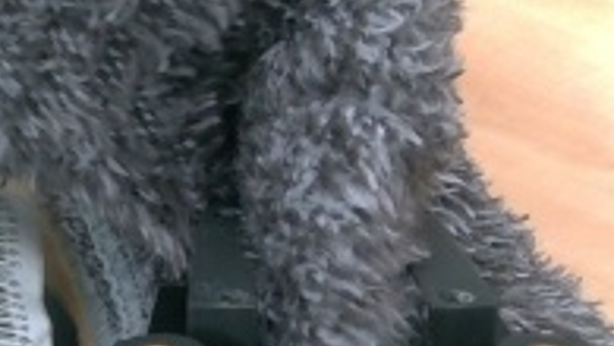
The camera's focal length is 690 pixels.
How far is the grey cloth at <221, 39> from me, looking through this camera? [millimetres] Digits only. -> 89
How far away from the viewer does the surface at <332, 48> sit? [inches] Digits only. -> 3.4
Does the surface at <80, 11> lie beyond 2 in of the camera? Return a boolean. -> true
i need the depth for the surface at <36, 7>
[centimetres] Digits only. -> 8.6
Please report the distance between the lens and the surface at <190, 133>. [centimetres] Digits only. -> 9.4
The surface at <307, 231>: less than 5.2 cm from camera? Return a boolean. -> false
